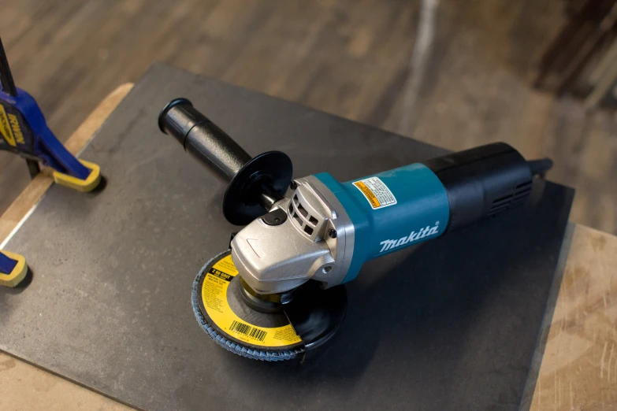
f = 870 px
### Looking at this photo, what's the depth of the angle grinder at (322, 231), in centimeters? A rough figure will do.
about 64 cm

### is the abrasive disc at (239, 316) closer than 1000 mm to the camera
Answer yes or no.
yes

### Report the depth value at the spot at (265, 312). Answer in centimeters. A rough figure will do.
about 68 cm

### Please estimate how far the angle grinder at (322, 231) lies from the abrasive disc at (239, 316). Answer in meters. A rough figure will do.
about 0.10 m

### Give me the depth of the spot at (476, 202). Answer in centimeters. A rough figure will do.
about 74 cm

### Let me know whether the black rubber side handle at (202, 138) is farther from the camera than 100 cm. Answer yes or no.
no

